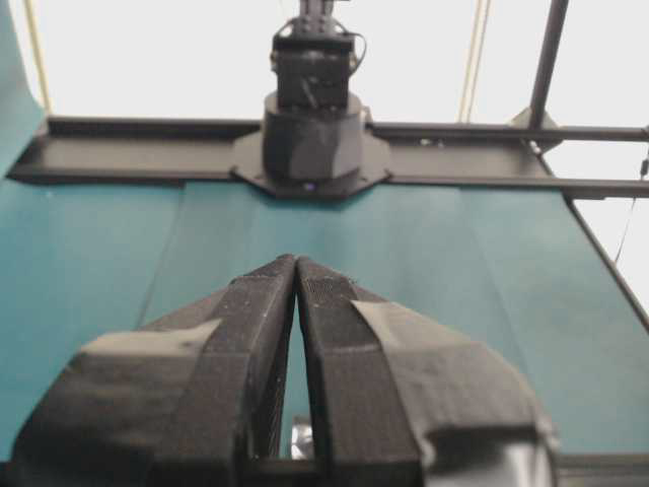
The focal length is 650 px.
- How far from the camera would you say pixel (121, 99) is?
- around 143.7 cm
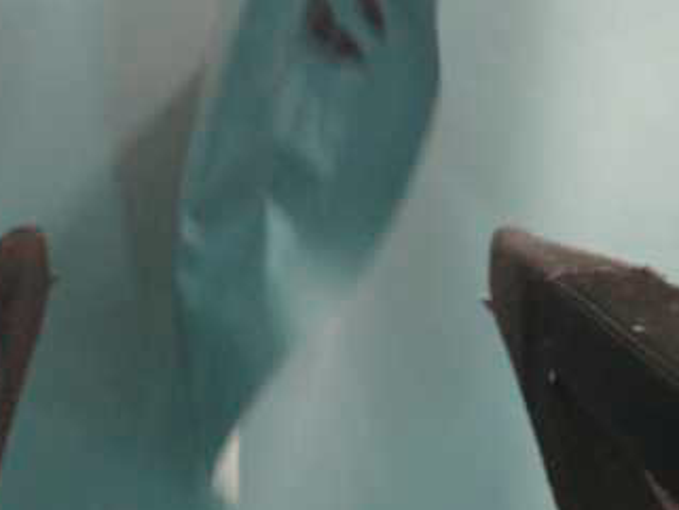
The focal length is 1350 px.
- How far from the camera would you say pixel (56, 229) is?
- around 18.8 cm
